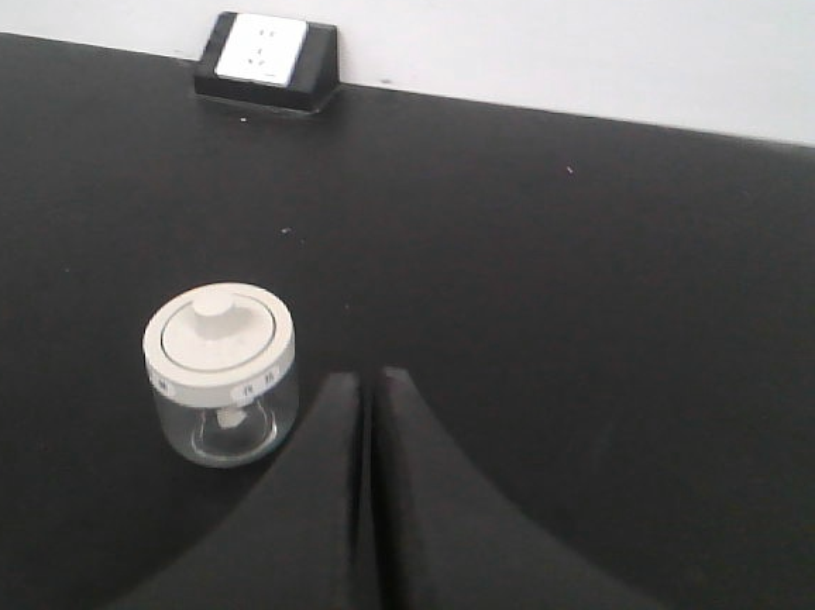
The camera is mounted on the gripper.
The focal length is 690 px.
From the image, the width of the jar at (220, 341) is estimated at 73 millimetres.
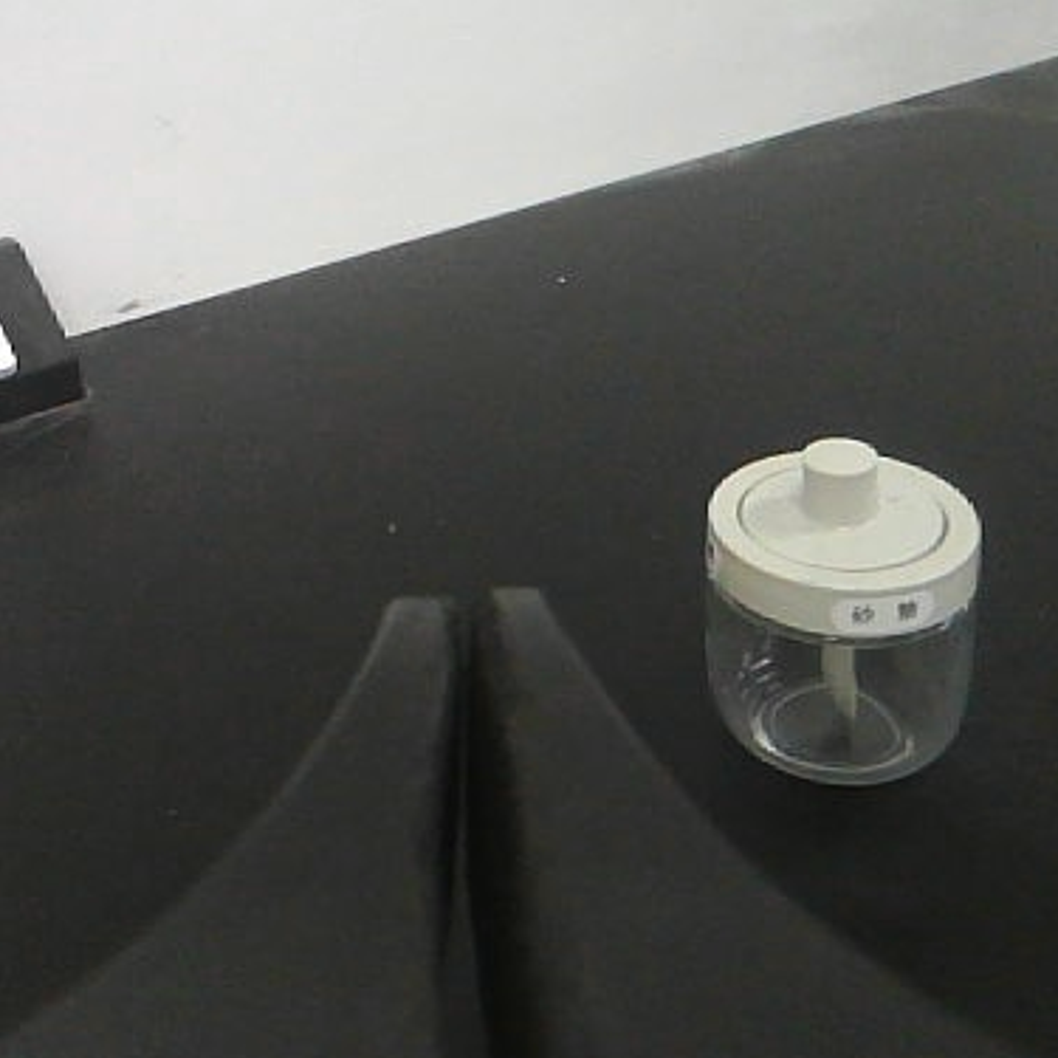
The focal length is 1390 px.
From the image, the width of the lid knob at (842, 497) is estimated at 21 millimetres.
